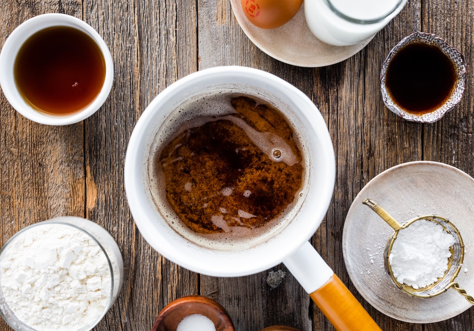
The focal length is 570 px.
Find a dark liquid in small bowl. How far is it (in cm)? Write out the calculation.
Pixel: (60, 70)
Edge pixels: (15, 79), (104, 61)
Size in the image = sqrt((104 - 15)**2 + (79 - 61)**2) = 91 px
Physical size ~ 7.4 cm
Depth = focal length * physical size / size in the image = 570 * 7.4 / 91 = 46.4 cm
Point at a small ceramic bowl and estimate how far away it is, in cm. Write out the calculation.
Pixel: (454, 92)
Edge pixels: (411, 120), (440, 38)
Size in the image = sqrt((440 - 411)**2 + (120 - 38)**2) = 87 px
Physical size ~ 7.0 cm
Depth = focal length * physical size / size in the image = 570 * 7.0 / 87 = 45.9 cm
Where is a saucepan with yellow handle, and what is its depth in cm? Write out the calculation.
Pixel: (297, 218)
Edge pixels: (166, 89), (365, 330)
Size in the image = sqrt((365 - 166)**2 + (330 - 89)**2) = 313 px
Physical size ~ 21.9 cm
Depth = focal length * physical size / size in the image = 570 * 21.9 / 313 = 39.9 cm
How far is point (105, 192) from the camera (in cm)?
47.5
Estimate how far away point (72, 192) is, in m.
0.477
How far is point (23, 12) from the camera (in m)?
0.469
